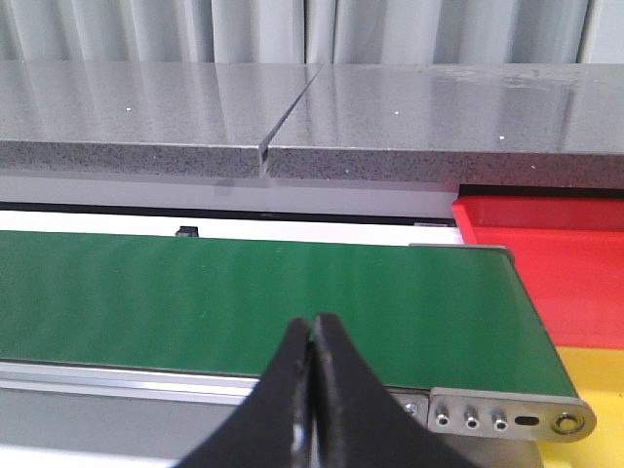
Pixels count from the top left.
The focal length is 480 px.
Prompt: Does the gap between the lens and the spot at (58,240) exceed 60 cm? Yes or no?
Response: No.

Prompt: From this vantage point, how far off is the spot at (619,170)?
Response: Around 49.2 cm.

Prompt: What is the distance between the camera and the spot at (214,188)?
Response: Around 57.7 cm.

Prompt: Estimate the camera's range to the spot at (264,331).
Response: Around 29.0 cm.

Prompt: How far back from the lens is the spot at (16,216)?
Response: Around 60.9 cm.

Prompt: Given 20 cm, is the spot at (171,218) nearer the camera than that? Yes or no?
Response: No.

